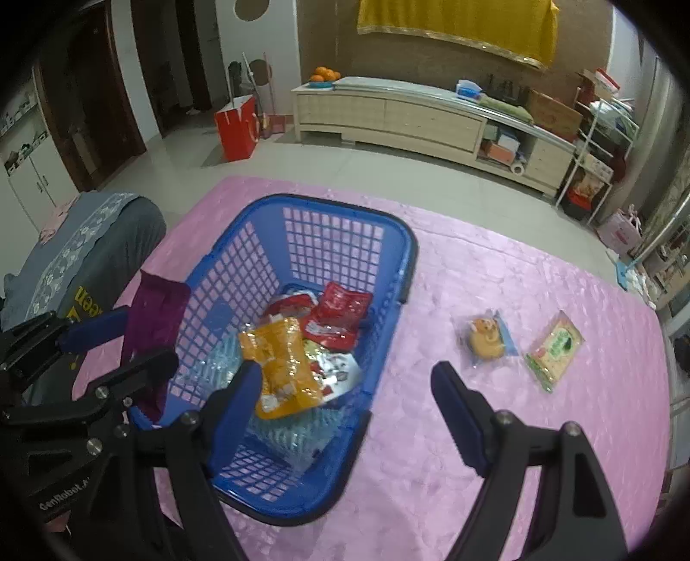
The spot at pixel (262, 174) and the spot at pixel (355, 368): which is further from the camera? The spot at pixel (262, 174)
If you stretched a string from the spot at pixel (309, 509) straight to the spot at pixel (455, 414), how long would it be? 0.105m
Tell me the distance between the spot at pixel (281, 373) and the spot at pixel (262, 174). 1.383m
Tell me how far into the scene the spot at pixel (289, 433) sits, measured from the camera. 0.210m
